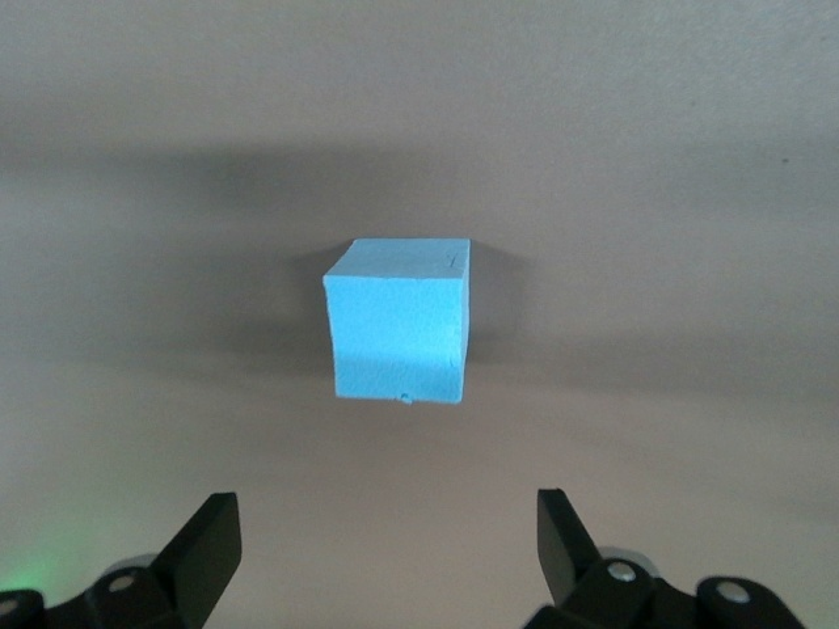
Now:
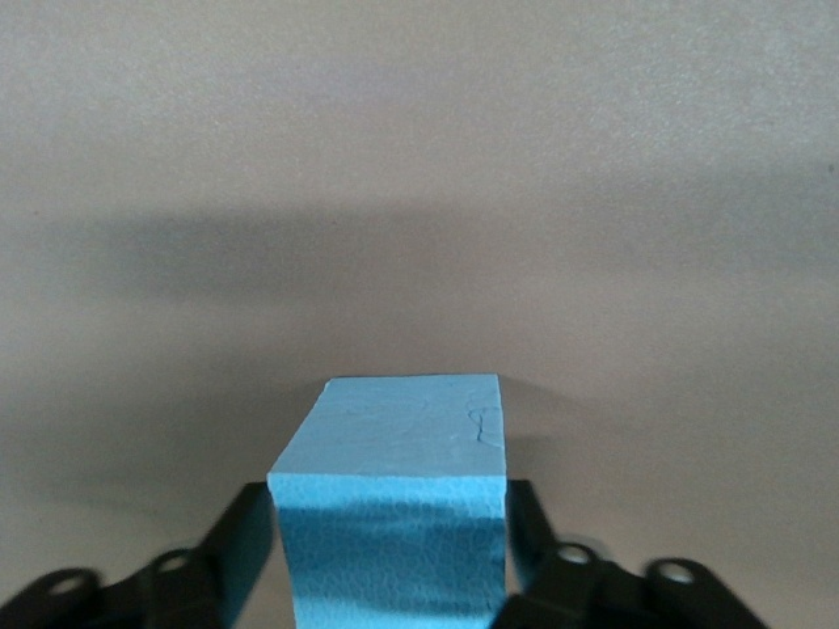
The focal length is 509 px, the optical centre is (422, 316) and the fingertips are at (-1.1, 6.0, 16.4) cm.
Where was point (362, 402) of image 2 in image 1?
[379, 250]
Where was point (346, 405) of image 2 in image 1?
[368, 250]
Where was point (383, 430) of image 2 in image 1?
[392, 261]
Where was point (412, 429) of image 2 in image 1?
[410, 261]
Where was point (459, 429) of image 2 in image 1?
[439, 261]
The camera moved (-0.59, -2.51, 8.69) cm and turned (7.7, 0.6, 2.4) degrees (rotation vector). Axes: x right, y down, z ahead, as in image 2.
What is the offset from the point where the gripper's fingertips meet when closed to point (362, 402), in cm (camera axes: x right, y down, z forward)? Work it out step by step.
In image 1: (379, 250)
Lens distortion: small
Corrected for the turn = (379, 250) rotated by (-7.7, -0.6, -2.4) degrees = (373, 321)
Parallax in y = 321 - 402 = -81 px
Pixels from centre = 321 - 316 = 5 px
Depth = (focal length × move down - pixels from centre × move ahead) / parallax = (509 × (-2.51) - 5 × 8.69) / (-81) = (-1277.59 - 43.45) / (-81) = -1321.04 / (-81) = 16.3 cm
Right of the camera = (x - centre x) × depth / focal length = (362 - 422) × 16.3 / 509 = -1.9 cm
Down from the camera = (y - centre y) × depth / focal length = (402 - 316) × 16.3 / 509 = 2.8 cm
From the fingertips = (right, down, depth) - fingertips = (-1.9, 2.8, 16.3) - (-1.1, 6.0, 16.4) = (-0.8, -3.2, -0.1) cm
Between the fingers? no
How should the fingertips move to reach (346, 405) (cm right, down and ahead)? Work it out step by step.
In image 1: (368, 250)
Lens distortion: small
Corrected for the turn = (368, 250) rotated by (-7.7, -0.6, -2.4) degrees = (362, 321)
Parallax in y = 321 - 405 = -84 px
Pixels from centre = 321 - 316 = 5 px
Depth = (focal length × move down - pixels from centre × move ahead) / parallax = (509 × (-2.51) - 5 × 8.69) / (-84) = (-1277.59 - 43.45) / (-84) = -1321.04 / (-84) = 15.7 cm
Right of the camera = (x - centre x) × depth / focal length = (346 - 422) × 15.7 / 509 = -2.3 cm
Down from the camera = (y - centre y) × depth / focal length = (405 - 316) × 15.7 / 509 = 2.7 cm
From the fingertips = (right, down, depth) - fingertips = (-2.3, 2.7, 15.7) - (-1.1, 6.0, 16.4) = (-1.2, -3.3, -0.7) cm
Between the fingers? no
